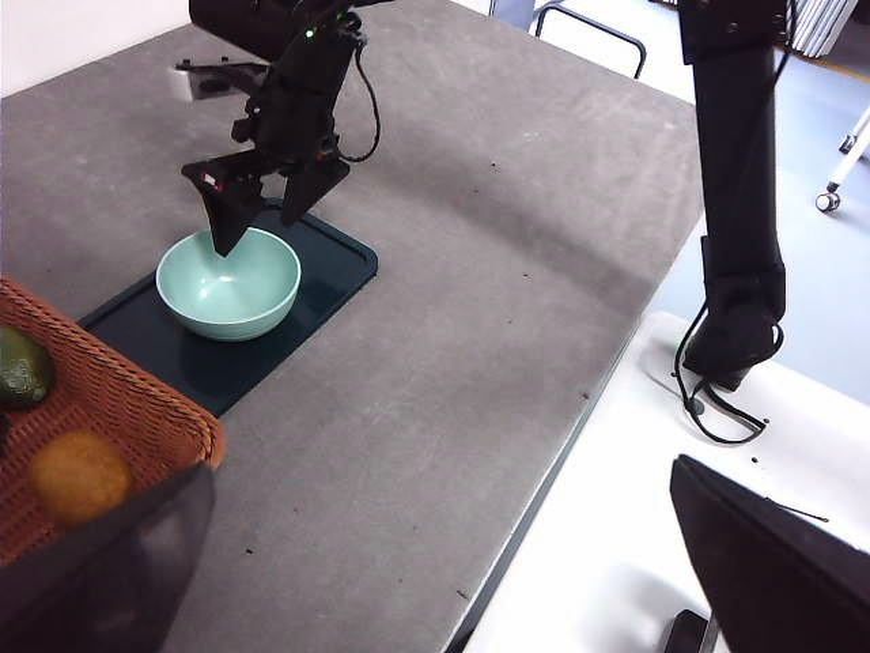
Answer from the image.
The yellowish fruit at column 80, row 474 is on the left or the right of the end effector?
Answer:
Left.
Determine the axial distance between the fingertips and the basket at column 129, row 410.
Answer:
Roughly 31.7 centimeters.
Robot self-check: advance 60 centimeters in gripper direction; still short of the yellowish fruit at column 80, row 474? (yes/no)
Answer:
No.
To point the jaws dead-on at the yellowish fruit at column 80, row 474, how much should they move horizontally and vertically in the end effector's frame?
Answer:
Left by 24.8 centimeters, then down by 16.9 centimeters.
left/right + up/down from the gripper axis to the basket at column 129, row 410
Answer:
Left by 24.2 centimeters, then down by 15.4 centimeters.
